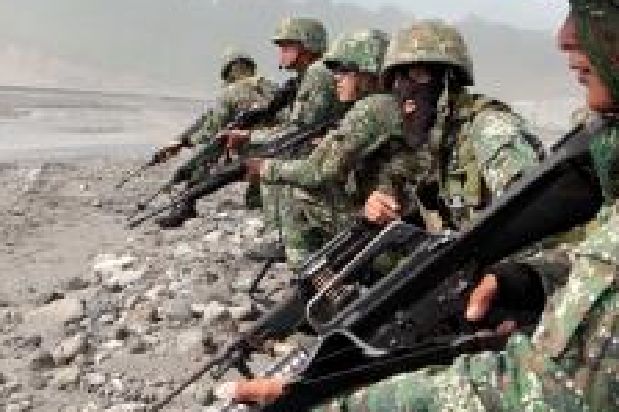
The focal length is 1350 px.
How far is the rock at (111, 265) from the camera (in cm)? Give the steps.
Edge pixels: (92, 264), (134, 264)
Actual size ≈ 31.4 cm
Size in pixels = 134 − 92 = 42 px
Depth = focal length × actual size ÷ size in pixels = 1350 × 31.4 ÷ 42 = 1009.3 cm
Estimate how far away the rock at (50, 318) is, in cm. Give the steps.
Edge pixels: (24, 327), (83, 302)
Actual size ≈ 40.7 cm
Size in pixels = √((83 − 24)² + (327 − 302)²) = 64 px
Depth = focal length × actual size ÷ size in pixels = 1350 × 40.7 ÷ 64 = 858.5 cm
